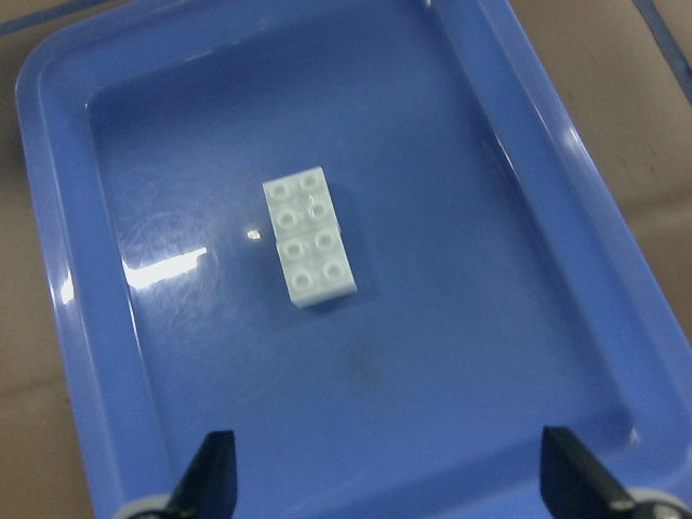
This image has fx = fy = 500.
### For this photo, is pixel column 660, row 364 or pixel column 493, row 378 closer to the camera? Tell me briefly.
Pixel column 660, row 364 sits closer.

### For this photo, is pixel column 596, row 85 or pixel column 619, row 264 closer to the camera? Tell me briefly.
Pixel column 619, row 264 sits closer.

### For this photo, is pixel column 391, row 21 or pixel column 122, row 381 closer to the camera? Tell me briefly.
Pixel column 122, row 381 sits closer.

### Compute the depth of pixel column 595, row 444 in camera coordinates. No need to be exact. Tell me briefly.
Somewhere near 23 cm.

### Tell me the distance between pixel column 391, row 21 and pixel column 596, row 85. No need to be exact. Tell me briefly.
Somewhere around 12 cm.

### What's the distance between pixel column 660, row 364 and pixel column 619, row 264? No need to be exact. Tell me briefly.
Roughly 4 cm in a straight line.

